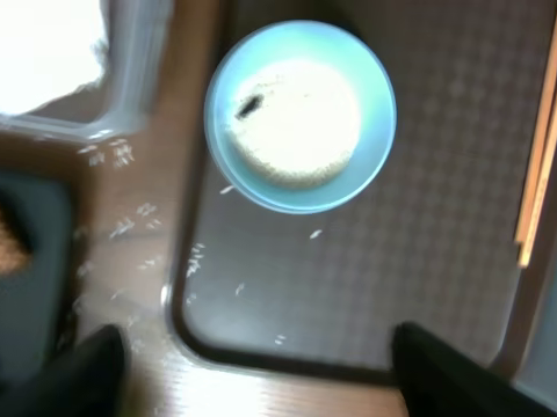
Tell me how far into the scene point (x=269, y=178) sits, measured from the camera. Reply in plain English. Depth: 278 mm.
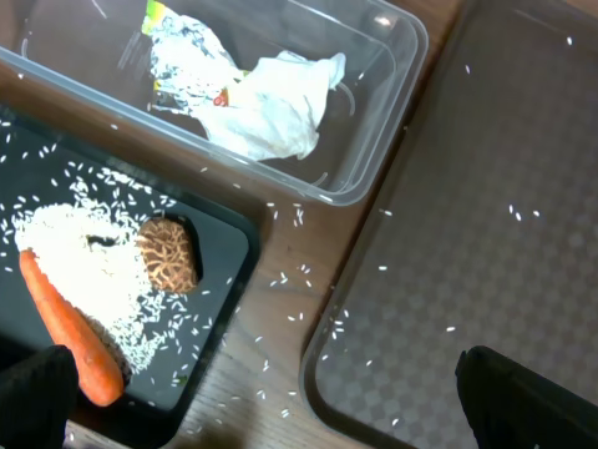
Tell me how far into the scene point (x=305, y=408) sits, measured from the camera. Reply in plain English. Depth: 337 mm.
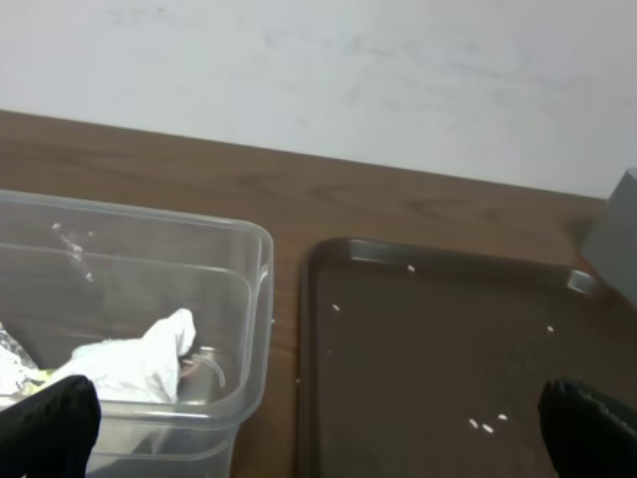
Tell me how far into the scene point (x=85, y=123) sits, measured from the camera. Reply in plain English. Depth: 577 mm.
